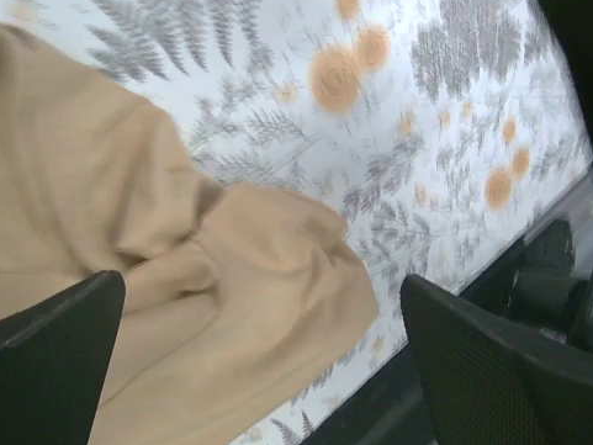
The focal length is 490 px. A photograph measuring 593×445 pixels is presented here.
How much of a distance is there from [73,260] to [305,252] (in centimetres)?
12.5

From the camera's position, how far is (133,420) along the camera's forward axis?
22.2 cm

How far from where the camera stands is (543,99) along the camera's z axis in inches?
19.30

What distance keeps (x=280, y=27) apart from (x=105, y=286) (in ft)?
0.771

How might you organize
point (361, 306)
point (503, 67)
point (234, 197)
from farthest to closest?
point (503, 67) → point (361, 306) → point (234, 197)

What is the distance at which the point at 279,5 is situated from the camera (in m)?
0.310

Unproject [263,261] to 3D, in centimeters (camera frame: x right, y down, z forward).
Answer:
(-1.8, 2.1, 26.1)

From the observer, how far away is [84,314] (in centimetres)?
11.7

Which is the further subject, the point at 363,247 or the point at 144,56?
the point at 363,247

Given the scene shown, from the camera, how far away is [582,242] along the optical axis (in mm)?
582

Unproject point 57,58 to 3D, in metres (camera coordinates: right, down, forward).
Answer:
(-0.121, -0.083, 0.235)

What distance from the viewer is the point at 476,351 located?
99mm

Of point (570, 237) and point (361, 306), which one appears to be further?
point (570, 237)

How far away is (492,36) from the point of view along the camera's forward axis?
433 millimetres

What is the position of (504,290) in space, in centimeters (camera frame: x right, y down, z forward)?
(20.7, 6.8, 49.6)

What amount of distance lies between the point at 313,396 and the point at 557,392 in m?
0.329

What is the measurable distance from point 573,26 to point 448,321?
4.69 inches

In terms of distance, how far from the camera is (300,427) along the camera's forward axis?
0.378 m

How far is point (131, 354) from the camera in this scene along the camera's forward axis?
0.685 ft

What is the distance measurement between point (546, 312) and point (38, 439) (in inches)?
18.41

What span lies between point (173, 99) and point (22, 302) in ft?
0.461

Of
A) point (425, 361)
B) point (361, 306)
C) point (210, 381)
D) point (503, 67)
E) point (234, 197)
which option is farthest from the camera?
point (503, 67)

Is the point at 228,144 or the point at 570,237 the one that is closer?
the point at 228,144
